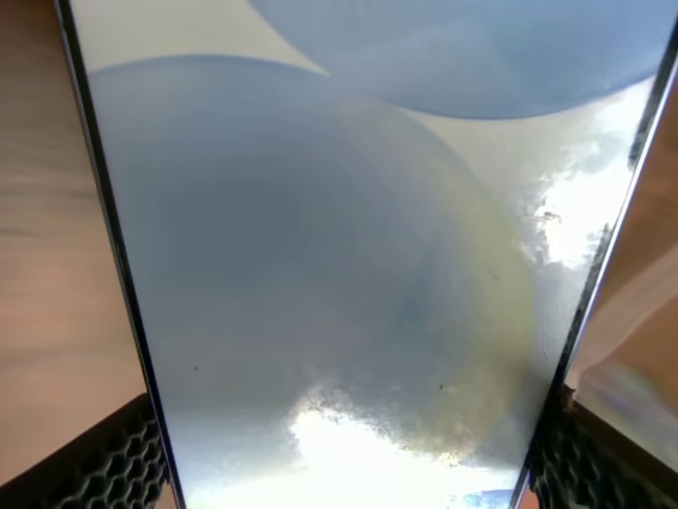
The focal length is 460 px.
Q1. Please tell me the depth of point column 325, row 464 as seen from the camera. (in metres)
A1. 0.090 m

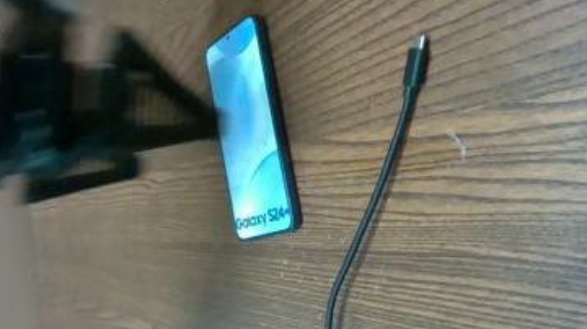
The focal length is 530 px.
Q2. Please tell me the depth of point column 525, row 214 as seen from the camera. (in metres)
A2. 0.237 m

